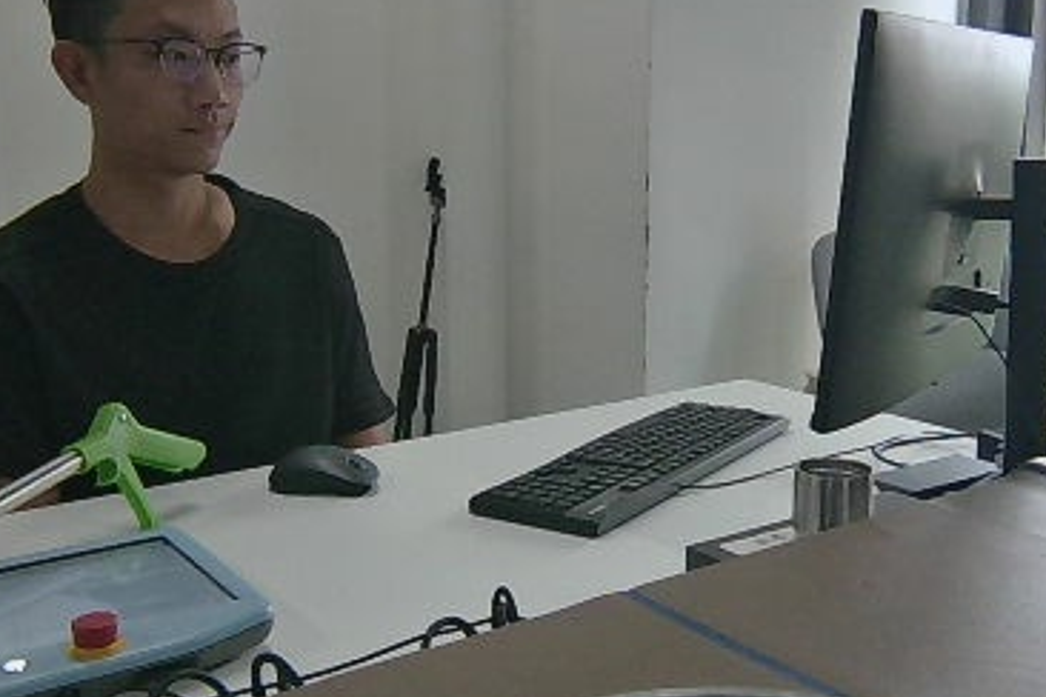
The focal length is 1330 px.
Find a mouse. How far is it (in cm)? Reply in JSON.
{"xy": [315, 469], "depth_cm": 129.0}
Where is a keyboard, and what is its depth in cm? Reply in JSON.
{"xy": [621, 472], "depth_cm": 130.9}
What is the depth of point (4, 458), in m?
1.30
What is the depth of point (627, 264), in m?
2.46
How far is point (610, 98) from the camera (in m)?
2.45
